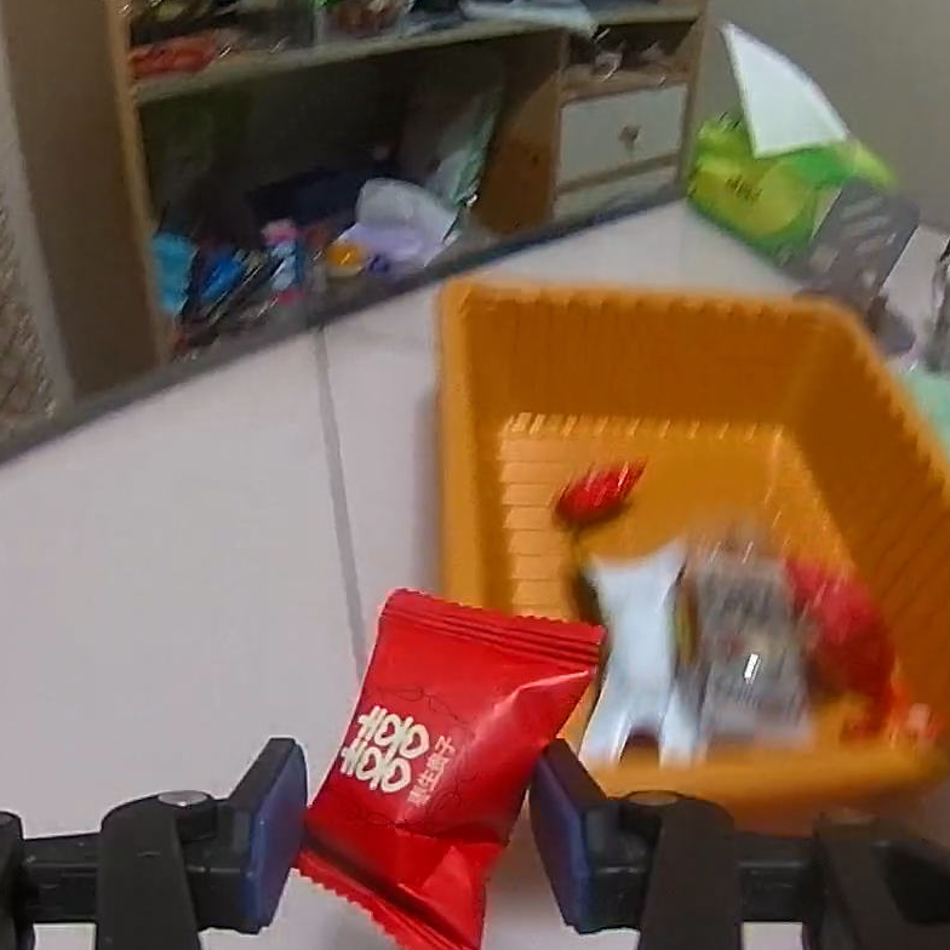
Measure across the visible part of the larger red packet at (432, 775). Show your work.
True size ≈ 5.6 cm
Edge pixels: (373, 917), (500, 614)
Size in the image = √((500 − 373)² + (917 − 614)²) = 329 px
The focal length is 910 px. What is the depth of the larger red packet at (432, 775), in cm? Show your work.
Distance from the camera = focal length × true size / size in the image = 910 × 5.6 / 329 = 15.5 cm
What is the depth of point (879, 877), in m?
0.08
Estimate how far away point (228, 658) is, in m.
0.34
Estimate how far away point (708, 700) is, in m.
0.30
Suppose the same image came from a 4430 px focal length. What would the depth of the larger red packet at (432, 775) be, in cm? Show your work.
Distance from the camera = focal length × true size / size in the image = 4430 × 5.6 / 329 = 75.4 cm
